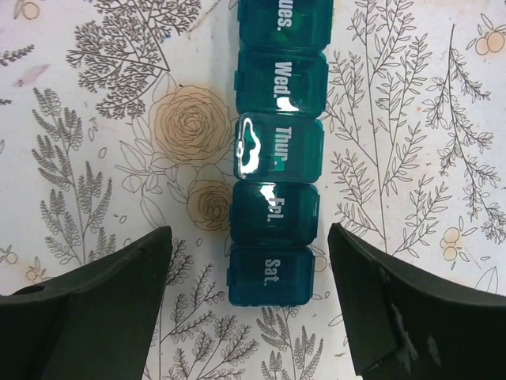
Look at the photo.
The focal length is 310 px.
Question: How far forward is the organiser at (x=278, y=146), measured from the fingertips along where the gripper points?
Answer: roughly 0.02 m

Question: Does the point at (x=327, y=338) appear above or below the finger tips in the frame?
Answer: below

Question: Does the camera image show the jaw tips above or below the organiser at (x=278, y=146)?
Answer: below

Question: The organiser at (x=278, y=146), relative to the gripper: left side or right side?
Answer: right

